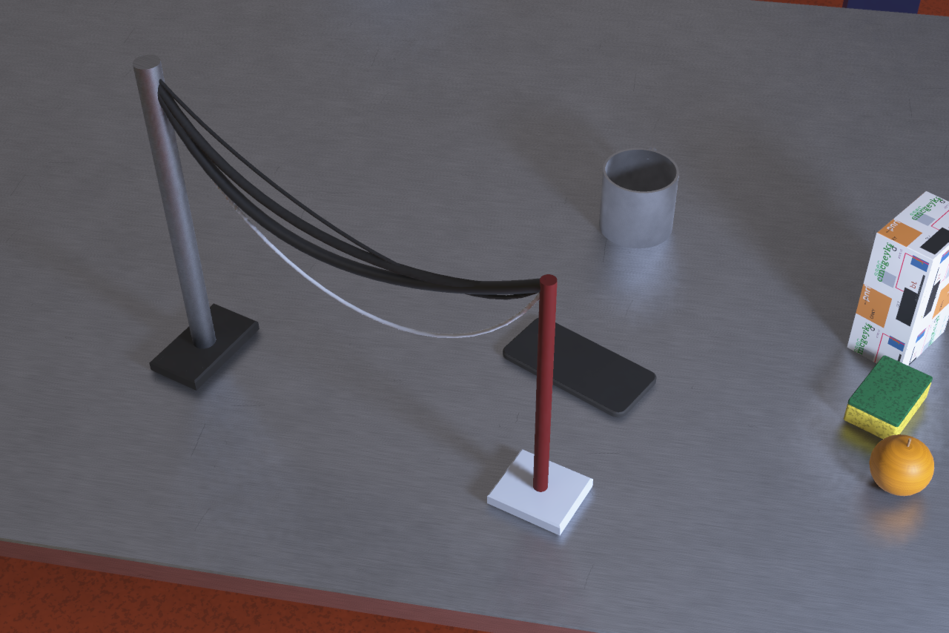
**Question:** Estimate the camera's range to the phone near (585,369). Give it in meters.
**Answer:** 1.41 m.

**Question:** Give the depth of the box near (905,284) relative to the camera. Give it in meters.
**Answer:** I'd estimate 1.34 m.

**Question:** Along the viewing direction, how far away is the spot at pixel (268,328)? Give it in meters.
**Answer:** Close to 1.47 m.

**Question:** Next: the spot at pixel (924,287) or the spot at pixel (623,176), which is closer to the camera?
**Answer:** The spot at pixel (924,287) is closest.

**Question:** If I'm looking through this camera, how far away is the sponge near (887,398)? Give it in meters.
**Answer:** 1.34 m, roughly.

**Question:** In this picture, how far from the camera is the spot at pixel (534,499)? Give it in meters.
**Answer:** I'd say 1.27 m.

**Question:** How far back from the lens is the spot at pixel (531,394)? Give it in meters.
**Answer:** I'd say 1.39 m.

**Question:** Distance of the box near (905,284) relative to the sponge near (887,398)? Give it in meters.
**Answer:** 0.12 m or so.

